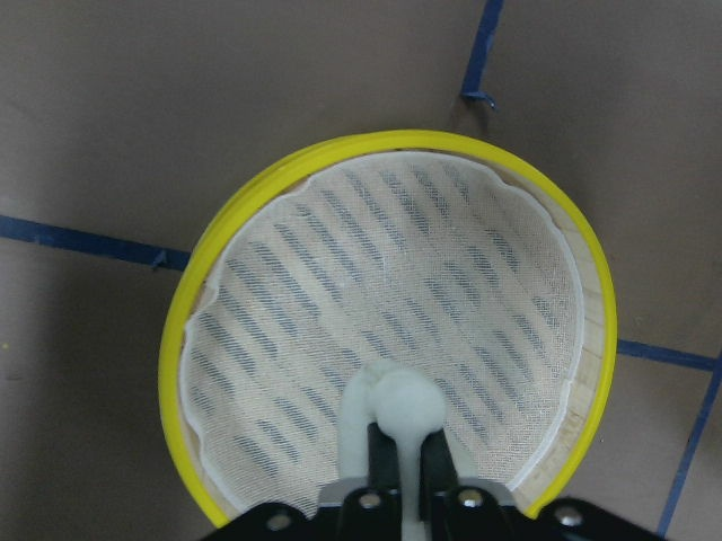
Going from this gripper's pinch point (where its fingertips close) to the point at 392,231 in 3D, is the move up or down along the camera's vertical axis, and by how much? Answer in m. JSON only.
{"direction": "up", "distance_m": 0.077}

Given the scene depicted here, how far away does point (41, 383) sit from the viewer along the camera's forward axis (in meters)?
0.245

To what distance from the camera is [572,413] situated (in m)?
0.268

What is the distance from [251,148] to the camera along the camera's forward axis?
0.248 meters

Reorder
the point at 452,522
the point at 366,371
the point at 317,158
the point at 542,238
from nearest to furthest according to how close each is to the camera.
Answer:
the point at 452,522 < the point at 366,371 < the point at 317,158 < the point at 542,238

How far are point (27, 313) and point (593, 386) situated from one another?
0.895 feet

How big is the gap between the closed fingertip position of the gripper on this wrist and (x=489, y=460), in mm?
133

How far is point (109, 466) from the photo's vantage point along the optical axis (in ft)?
0.851

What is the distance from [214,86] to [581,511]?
220 millimetres

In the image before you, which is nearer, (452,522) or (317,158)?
(452,522)

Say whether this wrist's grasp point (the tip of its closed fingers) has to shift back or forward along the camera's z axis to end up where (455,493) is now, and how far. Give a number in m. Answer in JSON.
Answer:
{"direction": "back", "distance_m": 0.043}

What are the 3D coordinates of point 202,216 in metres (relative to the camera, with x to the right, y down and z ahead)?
(-0.078, -0.025, 0.248)

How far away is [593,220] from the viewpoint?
305 millimetres

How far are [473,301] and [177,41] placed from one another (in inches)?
7.29

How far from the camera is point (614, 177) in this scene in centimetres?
30.3

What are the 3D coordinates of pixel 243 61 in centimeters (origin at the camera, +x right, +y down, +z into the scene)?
(-5.7, -9.6, 24.1)

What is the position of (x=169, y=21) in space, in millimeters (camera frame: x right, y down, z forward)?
(-87, -110, 230)

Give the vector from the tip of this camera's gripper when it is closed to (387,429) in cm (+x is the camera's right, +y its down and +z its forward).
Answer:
(-0.6, -1.3, -1.3)

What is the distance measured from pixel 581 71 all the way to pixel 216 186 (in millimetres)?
205

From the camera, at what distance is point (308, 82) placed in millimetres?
249

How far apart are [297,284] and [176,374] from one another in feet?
0.215

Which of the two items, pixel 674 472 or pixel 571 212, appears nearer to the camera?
pixel 571 212

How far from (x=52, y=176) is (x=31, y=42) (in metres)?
0.056

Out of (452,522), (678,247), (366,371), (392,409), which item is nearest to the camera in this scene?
(452,522)

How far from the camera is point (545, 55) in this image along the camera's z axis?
278mm

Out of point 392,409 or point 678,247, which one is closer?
point 392,409

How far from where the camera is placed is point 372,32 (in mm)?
253
